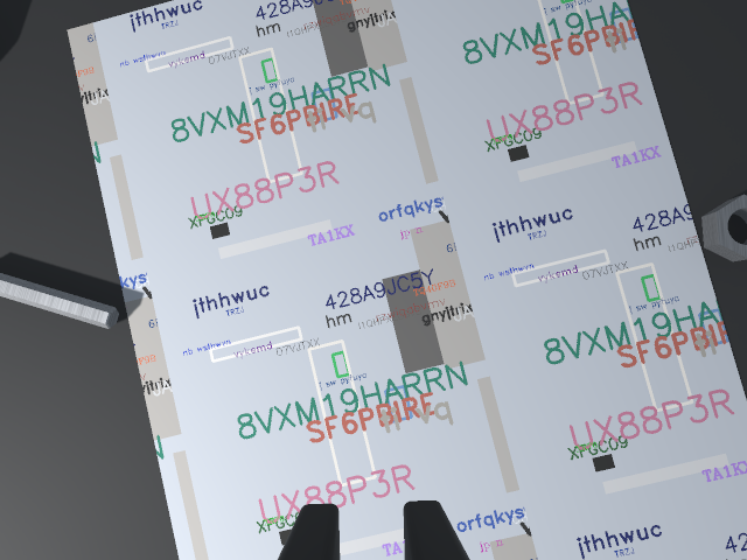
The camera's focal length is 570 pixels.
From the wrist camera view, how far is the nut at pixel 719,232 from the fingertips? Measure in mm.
The nut at pixel 719,232 is 161 millimeters away.
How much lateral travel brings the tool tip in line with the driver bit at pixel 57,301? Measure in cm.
I'd say 11.4 centimeters left.
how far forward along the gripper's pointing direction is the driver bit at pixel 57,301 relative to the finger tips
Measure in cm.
About 10.5 centimeters along the axis.
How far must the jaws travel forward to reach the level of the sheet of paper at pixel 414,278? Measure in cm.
10.2 centimeters.
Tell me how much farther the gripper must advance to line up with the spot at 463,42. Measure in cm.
It's 10.7 centimeters.
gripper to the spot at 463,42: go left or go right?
Right, that's it.
